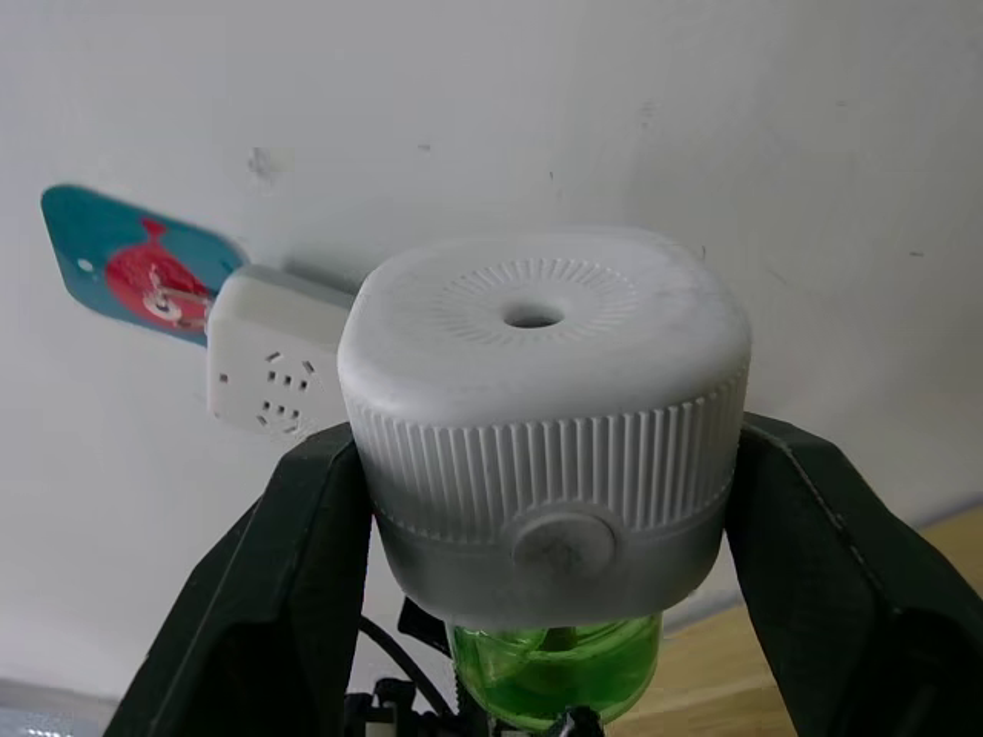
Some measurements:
The mosquito repellent heater at column 546, row 416 has a width of 4.9 cm.
Taking its longest dimension, the mosquito repellent heater at column 546, row 416 measures about 8.1 cm.
